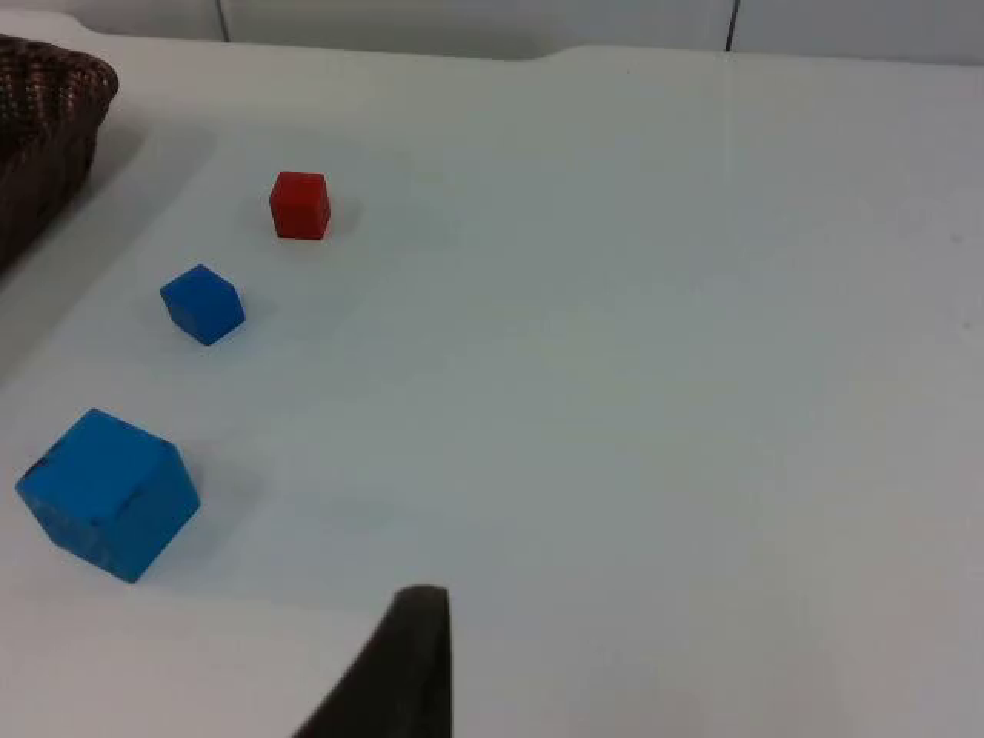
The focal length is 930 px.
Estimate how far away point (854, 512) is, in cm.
45.8
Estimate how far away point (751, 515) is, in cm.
45.7
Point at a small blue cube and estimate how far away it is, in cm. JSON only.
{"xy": [205, 303], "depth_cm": 51.8}
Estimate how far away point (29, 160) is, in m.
0.526
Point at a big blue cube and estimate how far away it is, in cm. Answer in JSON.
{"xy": [109, 494], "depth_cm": 40.8}
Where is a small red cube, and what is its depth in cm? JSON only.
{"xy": [299, 203], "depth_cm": 57.1}
